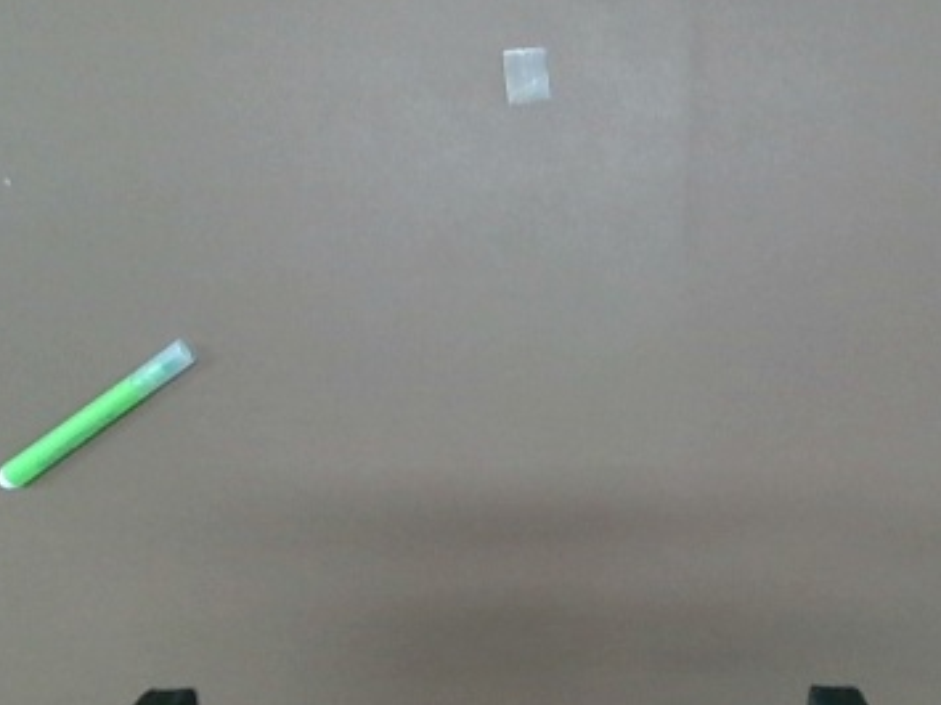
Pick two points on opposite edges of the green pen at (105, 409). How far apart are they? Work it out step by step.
Actual size ≈ 13.4 cm
Edge pixels: (0, 485), (189, 349)
Apparent size = √((189 − 0)² + (485 − 349)²) = 233 px
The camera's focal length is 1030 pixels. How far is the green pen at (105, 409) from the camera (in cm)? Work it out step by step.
Distance = focal length × actual size / apparent size = 1030 × 13.4 / 233 = 59.2 cm
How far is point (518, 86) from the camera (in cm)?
58.1
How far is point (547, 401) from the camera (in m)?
0.590
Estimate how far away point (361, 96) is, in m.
0.581
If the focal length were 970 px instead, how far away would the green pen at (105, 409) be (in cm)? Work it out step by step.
Distance = focal length × actual size / apparent size = 970 × 13.4 / 233 = 55.8 cm
